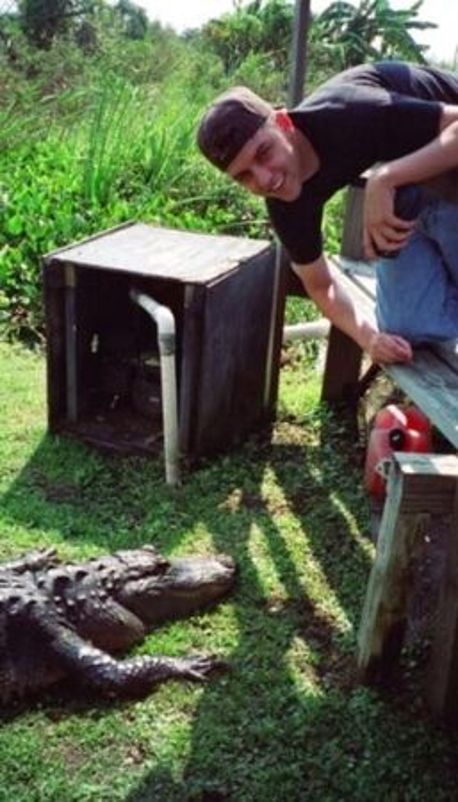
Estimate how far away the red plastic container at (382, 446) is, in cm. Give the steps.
Edge pixels: (384, 406), (383, 497)
Physical span ≈ 35.0 cm
Span in pixels = √((384 − 383)² + (497 − 406)²) = 91 px
Focal length ≈ 930 px
Distance = focal length × physical span / span in pixels = 930 × 35.0 / 91 = 357.7 cm
